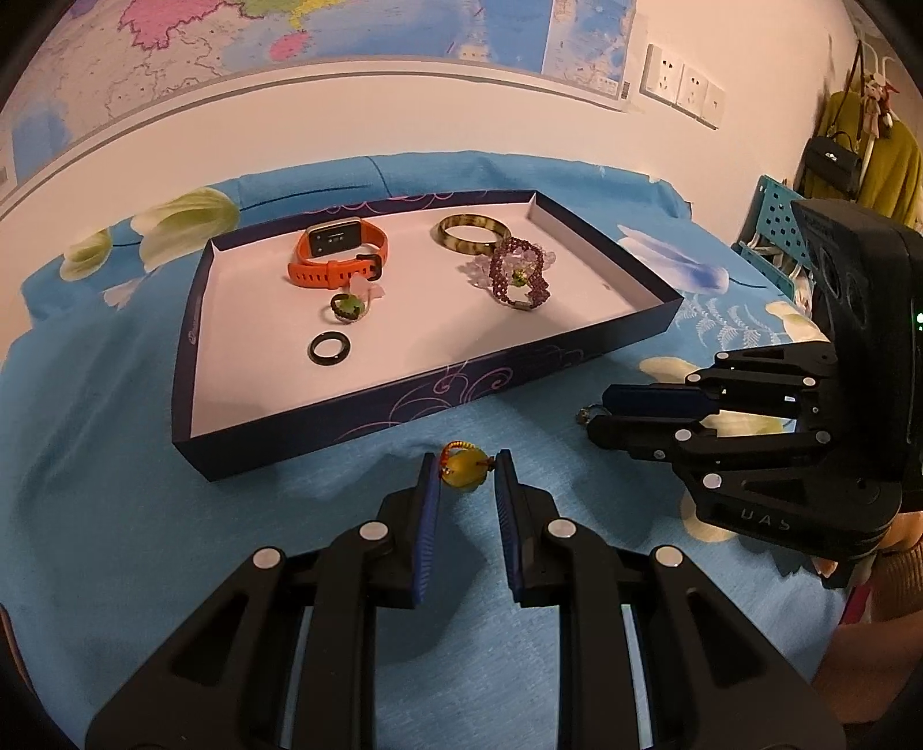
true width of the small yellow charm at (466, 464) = 0.019 m.
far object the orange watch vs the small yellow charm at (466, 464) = The orange watch.
